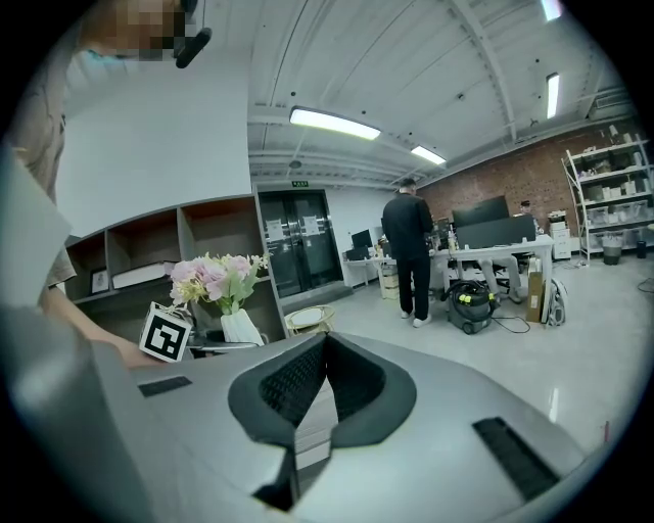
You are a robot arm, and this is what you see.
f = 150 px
Operator: Find a person. Give the pixel, then the depth in feet. If something is missing from the image, reply 'None'.
Robot: column 409, row 255, 5 feet
Operator: Of the two, pixel column 190, row 218 and the flowers, which is closest to the camera? If something is missing from the image, reply 'None'.
Robot: The flowers.
Operator: Is pixel column 273, row 149 nearer the camera than pixel column 456, row 199 is?
Robot: Yes.
